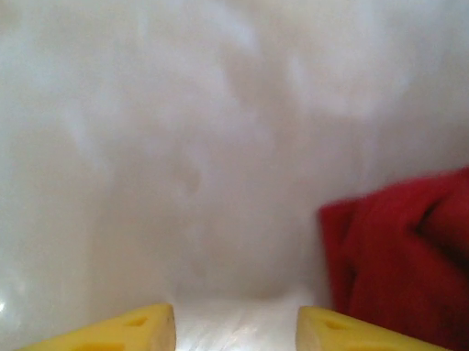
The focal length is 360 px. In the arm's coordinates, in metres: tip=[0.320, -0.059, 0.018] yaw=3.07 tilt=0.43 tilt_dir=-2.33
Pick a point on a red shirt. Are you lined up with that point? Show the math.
Red shirt: at (432, 261)
Going straight down, the gripper lands at: (230, 312)
Gap right in the picture ≈ 0.041 m
Gap up in the picture ≈ 0.019 m
Picture right, in the arm's axes = (cos(yaw), sin(yaw)) = (cos(3.07), sin(3.07)) = (-0.997, 0.072)
Picture up, in the arm's axes = (-sin(yaw), cos(yaw)) = (-0.072, -0.997)
Move = gap right × picture right + gap up × picture up = 0.041 × (-0.997, 0.072) + 0.019 × (-0.072, -0.997) = (-0.042, -0.016) m
Goal = tip + move = (0.320, -0.059) + (-0.042, -0.016) = (0.278, -0.075) m
Distance to move = √((-0.042)² + (-0.016)²) = 0.045 m
Lined up (within 0.02 m)? 0.045 ≥ 0.02, so no
